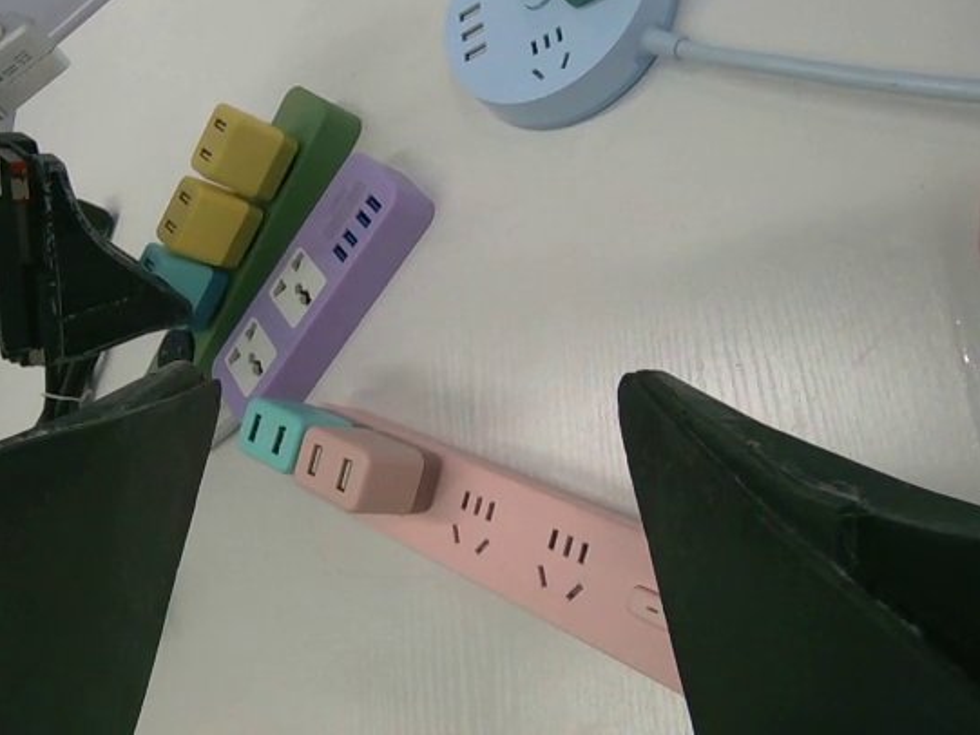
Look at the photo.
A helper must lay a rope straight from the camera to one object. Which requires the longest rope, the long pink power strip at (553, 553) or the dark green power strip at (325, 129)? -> The dark green power strip.
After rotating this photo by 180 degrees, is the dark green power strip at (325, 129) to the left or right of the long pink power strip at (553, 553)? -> Right.
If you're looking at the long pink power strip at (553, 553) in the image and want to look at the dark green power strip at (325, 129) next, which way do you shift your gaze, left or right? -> Left.
